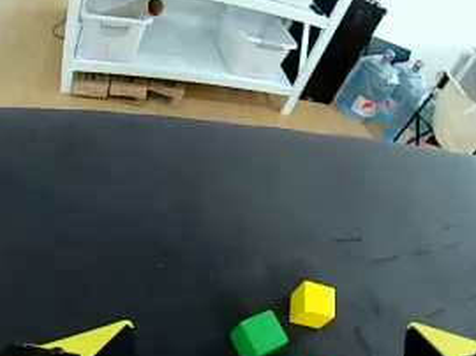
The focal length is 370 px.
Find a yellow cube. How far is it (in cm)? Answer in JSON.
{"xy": [312, 300], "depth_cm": 30.7}
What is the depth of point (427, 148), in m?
0.67
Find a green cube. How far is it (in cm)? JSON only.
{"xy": [258, 335], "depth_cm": 26.5}
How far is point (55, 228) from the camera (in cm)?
27.9
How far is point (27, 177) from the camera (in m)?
0.29
